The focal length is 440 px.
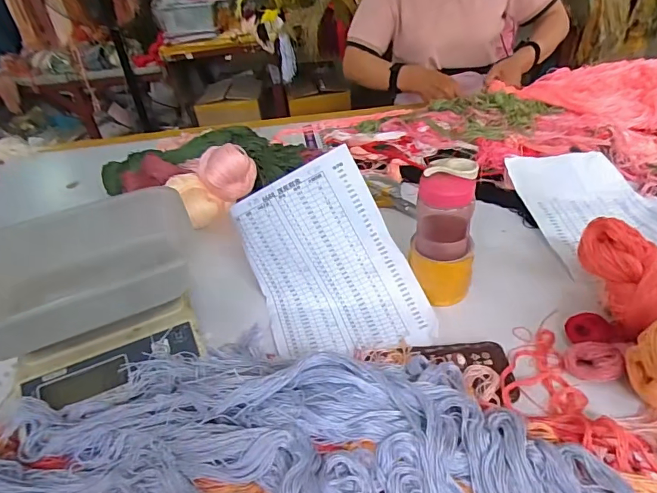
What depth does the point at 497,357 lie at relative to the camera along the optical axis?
505 mm

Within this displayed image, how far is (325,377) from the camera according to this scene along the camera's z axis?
0.456m

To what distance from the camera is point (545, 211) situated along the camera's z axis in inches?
27.92

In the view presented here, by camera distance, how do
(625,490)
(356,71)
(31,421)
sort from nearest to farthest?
(625,490)
(31,421)
(356,71)

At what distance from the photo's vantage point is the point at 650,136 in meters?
0.831

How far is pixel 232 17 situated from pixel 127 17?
57.1cm

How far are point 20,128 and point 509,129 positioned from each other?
2.392 meters

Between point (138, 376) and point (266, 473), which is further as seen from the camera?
point (138, 376)

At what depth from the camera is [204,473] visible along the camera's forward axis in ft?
1.331

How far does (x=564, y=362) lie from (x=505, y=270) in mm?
179

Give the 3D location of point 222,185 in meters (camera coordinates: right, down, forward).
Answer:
(-0.172, -0.098, 0.713)

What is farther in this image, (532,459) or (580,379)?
(580,379)

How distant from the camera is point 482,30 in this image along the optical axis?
1.134 meters

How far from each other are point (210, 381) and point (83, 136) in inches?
96.70

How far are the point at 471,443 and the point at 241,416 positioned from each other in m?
0.219

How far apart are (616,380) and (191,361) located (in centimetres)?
46.8

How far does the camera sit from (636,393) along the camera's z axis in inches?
17.91

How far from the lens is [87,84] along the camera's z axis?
6.550ft

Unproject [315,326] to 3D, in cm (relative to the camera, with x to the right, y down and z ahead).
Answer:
(-1.8, 10.5, 58.2)

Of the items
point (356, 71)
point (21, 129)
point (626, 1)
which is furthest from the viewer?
point (21, 129)

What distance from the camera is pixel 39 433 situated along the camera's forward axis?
447 millimetres

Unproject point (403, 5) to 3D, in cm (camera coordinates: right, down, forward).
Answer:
(19.0, -61.0, 111.8)

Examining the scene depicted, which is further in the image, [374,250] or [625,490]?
[374,250]
